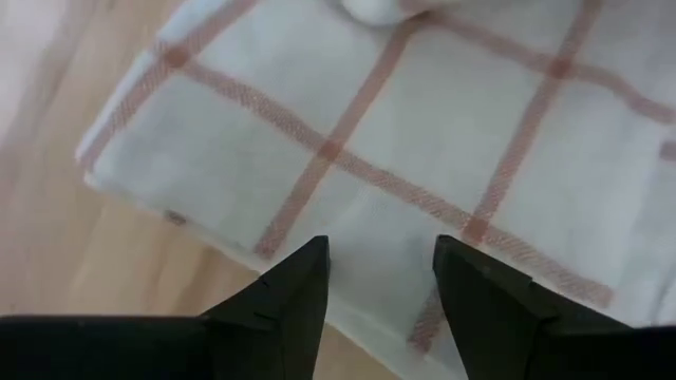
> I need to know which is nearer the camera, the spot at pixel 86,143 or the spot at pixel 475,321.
the spot at pixel 475,321
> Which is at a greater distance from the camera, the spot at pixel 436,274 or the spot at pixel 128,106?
the spot at pixel 128,106
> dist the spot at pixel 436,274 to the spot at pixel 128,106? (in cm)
12.6 cm
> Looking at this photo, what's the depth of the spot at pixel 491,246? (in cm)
11.7 cm
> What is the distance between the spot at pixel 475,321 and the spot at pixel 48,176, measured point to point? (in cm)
17.0 cm
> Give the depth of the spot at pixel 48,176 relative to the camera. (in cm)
14.2 cm
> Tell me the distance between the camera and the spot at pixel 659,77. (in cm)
12.3 cm
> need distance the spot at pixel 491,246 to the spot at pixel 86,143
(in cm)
15.4 cm
